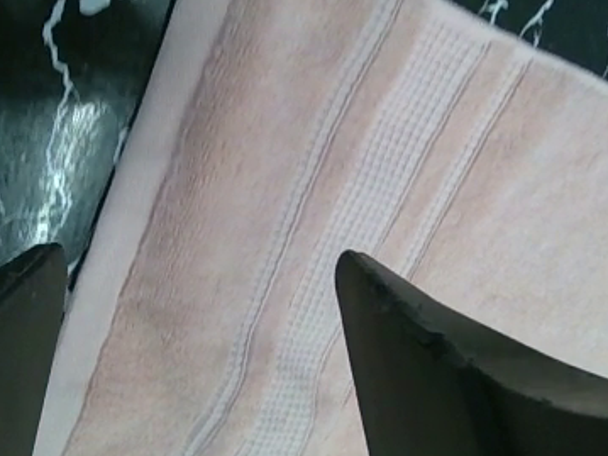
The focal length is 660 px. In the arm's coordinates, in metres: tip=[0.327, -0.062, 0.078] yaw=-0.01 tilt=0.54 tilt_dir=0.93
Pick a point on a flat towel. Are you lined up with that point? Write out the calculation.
Flat towel: pixel (393, 160)
Where the gripper would land: (130, 155)
Offset right in the picture ~ 0.097 m
Offset up in the picture ~ -0.013 m
Picture right, in the arm's axes = (cos(yaw), sin(yaw)) = (cos(-0.01), sin(-0.01)) = (1.000, -0.010)
Picture up, in the arm's axes = (-sin(yaw), cos(yaw)) = (0.010, 1.000)
Move = offset right * picture right + offset up * picture up = 0.097 * (1.000, -0.010) + (-0.013) * (0.010, 1.000) = (0.097, -0.014) m
Target = tip + move = (0.327, -0.062) + (0.097, -0.014) = (0.424, -0.076) m
Length of the move = sqrt(0.097**2 + (-0.014)**2) = 0.098 m
Lined up (within 0.02 m)? 0.098 >= 0.02, so no
